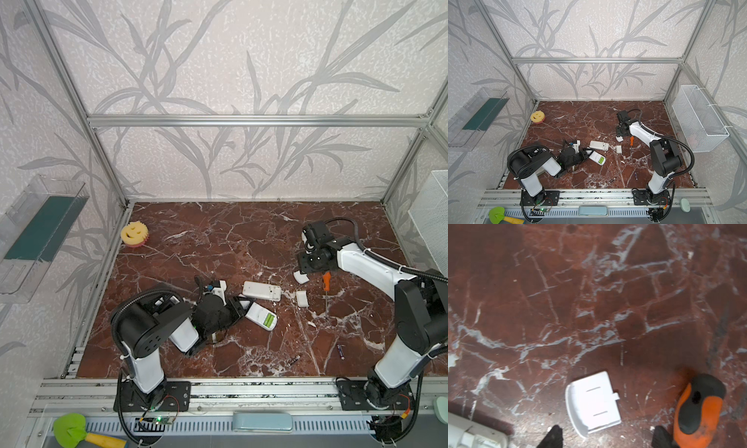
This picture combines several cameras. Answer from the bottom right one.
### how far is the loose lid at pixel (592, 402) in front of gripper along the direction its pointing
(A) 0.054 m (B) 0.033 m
(A) 0.054 m

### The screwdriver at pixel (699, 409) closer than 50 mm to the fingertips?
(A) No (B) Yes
(A) No

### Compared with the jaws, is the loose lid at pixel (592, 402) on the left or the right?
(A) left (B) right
(A) left

